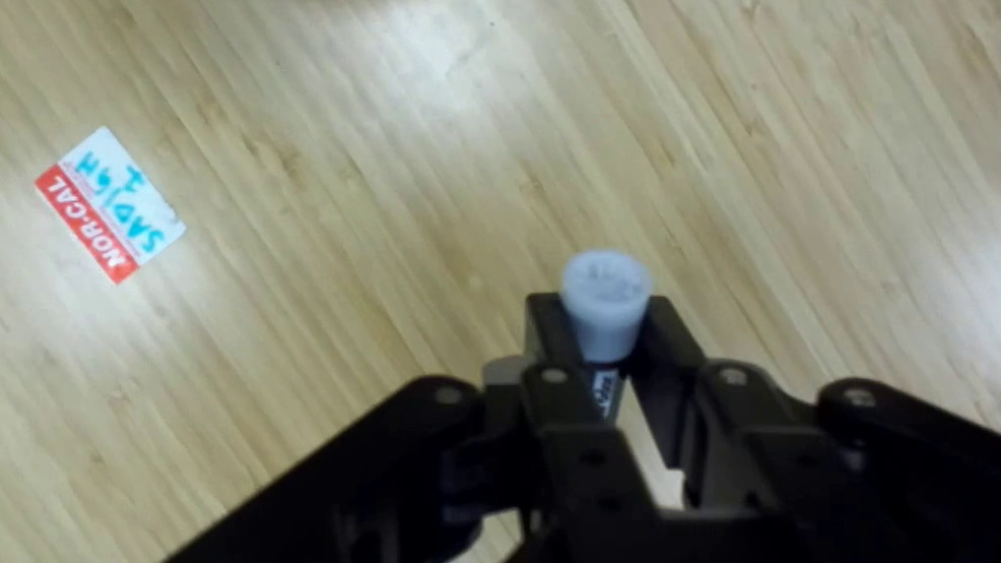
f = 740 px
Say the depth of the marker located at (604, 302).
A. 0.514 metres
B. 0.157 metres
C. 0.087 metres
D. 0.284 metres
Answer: B
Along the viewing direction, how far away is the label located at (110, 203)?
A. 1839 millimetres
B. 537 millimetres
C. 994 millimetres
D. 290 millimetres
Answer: D
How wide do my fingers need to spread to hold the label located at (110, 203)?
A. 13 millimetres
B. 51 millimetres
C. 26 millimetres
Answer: B
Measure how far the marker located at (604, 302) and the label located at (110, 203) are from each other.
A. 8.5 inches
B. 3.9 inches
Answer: A
